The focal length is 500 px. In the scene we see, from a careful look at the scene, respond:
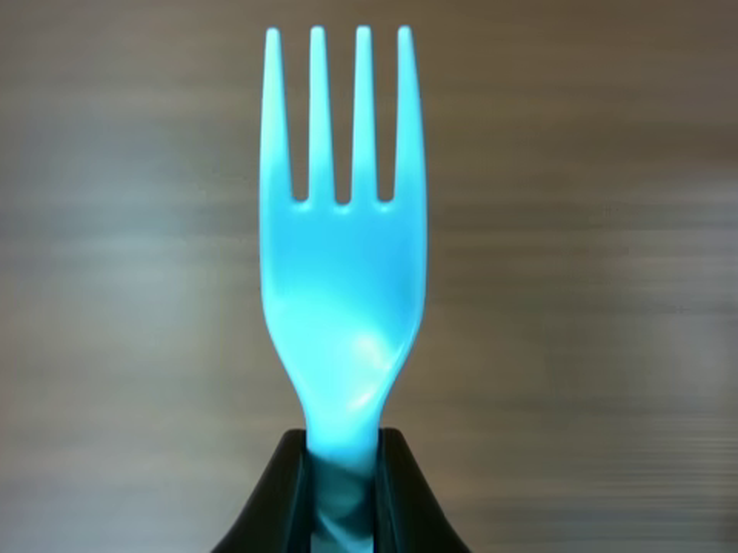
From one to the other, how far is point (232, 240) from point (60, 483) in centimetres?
14.6

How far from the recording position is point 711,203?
0.861 feet

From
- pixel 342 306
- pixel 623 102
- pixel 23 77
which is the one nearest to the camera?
pixel 342 306

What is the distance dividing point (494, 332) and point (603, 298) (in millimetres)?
59

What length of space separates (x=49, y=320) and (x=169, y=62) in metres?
0.137

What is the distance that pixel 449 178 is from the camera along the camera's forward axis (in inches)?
9.80

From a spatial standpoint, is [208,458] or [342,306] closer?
[342,306]

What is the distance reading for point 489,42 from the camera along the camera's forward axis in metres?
0.248

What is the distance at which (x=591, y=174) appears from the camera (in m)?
0.256

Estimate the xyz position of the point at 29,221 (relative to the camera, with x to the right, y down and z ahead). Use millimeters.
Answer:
(-163, -26, 231)

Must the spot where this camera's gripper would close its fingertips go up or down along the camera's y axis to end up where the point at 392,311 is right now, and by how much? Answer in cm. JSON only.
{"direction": "up", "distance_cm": 2.8}

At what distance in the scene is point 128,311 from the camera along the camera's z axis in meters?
0.236

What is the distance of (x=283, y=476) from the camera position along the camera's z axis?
0.072 meters

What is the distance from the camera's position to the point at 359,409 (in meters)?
0.083

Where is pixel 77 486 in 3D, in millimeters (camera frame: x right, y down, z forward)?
(-143, 103, 237)

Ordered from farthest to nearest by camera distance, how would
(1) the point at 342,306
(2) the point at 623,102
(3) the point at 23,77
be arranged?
(2) the point at 623,102, (3) the point at 23,77, (1) the point at 342,306

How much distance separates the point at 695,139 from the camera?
26.0 cm

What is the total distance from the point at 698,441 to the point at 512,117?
195 mm

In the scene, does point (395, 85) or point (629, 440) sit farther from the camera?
point (629, 440)

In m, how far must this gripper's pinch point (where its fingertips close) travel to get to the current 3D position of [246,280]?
0.159

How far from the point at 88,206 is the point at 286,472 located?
21.1cm

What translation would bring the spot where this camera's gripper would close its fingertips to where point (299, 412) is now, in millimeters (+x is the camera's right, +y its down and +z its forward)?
(-30, 33, 151)

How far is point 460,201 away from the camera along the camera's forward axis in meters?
0.250

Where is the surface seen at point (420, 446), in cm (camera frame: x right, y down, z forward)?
(2.6, 8.6, 25.2)

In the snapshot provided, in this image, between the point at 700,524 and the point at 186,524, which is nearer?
the point at 186,524

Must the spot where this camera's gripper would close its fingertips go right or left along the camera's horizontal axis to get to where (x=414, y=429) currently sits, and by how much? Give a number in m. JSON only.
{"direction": "right", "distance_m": 0.028}

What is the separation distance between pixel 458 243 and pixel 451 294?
0.084 feet
